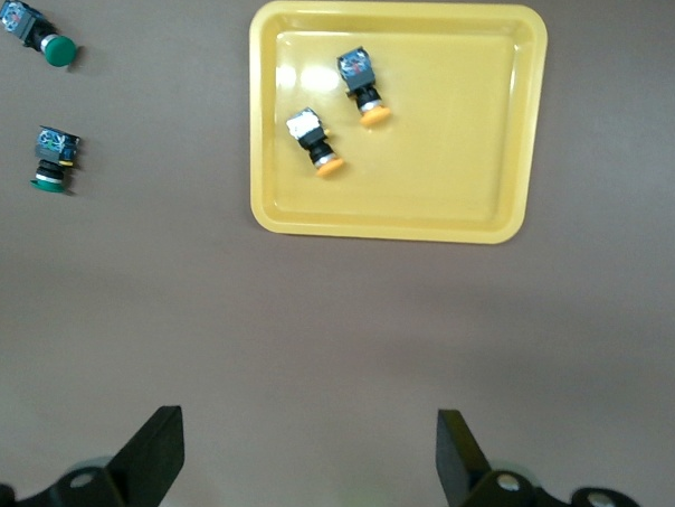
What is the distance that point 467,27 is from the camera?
49.7 cm

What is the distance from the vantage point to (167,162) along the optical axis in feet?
1.848

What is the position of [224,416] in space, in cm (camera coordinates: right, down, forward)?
(-16.6, 23.9, 62.8)

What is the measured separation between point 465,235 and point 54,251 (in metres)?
0.557

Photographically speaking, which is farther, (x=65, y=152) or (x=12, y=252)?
(x=12, y=252)

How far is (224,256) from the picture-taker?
58.1cm

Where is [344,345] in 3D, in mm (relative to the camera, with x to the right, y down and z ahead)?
(10, 126, 591)

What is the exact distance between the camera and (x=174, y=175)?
1.856ft

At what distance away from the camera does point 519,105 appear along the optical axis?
50.5cm

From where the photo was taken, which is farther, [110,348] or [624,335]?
[110,348]

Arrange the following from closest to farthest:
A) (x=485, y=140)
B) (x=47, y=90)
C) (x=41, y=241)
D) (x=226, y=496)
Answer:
(x=485, y=140) < (x=47, y=90) < (x=41, y=241) < (x=226, y=496)

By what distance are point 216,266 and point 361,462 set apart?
35.2 cm

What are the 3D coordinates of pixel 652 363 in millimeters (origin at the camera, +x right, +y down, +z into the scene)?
(417, 145, 560)

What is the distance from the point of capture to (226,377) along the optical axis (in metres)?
0.615

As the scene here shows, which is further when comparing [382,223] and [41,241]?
[41,241]

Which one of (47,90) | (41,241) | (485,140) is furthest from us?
(41,241)

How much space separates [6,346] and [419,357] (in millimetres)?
603

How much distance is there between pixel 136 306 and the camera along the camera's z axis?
1.988 feet

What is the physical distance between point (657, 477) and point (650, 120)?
484 millimetres

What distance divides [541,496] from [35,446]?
0.803 m

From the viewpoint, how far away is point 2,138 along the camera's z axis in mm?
576

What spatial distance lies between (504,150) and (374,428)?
1.353 feet

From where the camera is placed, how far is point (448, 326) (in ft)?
1.881
